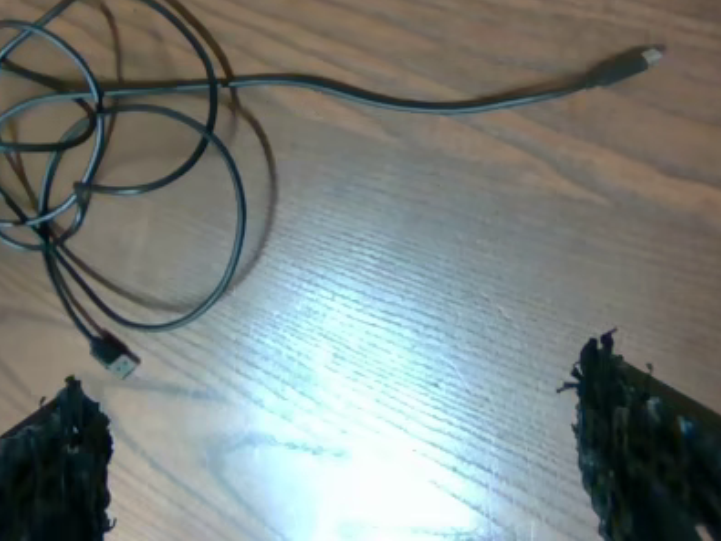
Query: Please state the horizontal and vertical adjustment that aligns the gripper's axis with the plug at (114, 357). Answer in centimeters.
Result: left by 13.8, down by 18.3
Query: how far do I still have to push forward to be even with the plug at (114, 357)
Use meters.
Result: 0.246
